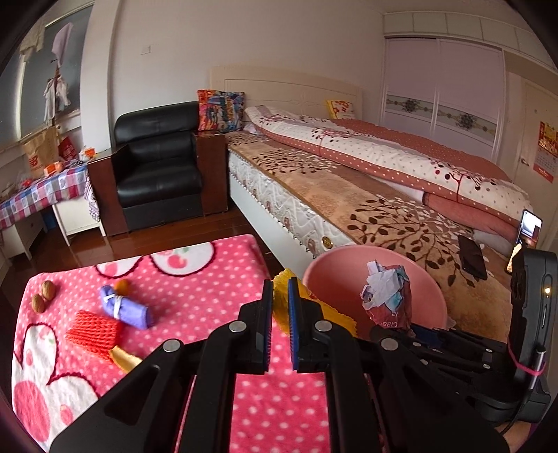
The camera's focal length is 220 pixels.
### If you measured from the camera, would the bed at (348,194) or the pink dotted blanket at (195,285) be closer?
pink dotted blanket

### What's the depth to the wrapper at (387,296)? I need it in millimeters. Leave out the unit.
145

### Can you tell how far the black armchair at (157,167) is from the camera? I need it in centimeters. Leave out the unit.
123.1

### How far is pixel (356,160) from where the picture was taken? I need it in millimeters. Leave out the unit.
723

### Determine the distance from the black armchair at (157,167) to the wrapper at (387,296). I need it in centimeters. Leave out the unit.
148.5

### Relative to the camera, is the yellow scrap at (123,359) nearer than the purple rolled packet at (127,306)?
Yes

